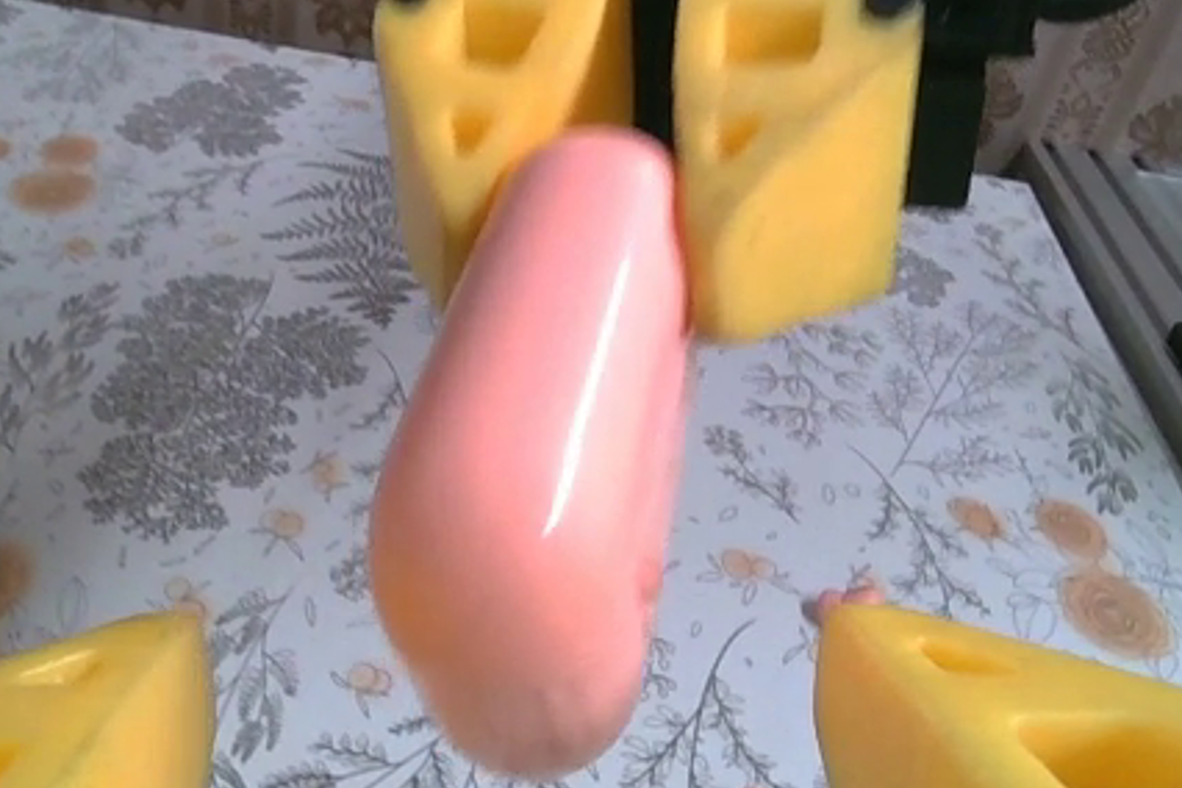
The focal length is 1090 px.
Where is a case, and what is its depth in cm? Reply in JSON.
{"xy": [528, 511], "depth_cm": 7.9}
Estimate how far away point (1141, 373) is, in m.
0.529
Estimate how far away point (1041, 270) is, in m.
0.588
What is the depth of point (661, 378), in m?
0.095
